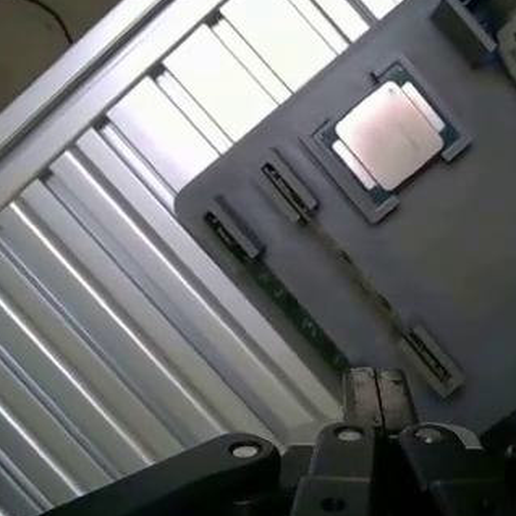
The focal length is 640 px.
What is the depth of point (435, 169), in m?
0.321
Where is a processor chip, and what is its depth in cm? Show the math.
Pixel: (390, 135)
Edges: (349, 170), (428, 103)
Apparent size = sqrt((428 - 349)**2 + (170 - 103)**2) = 104 px
Real size ~ 5.0 cm
Distance = focal length * real size / apparent size = 640 * 5.0 / 104 = 30.8 cm
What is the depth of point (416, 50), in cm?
31.9
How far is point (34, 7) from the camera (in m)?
1.135
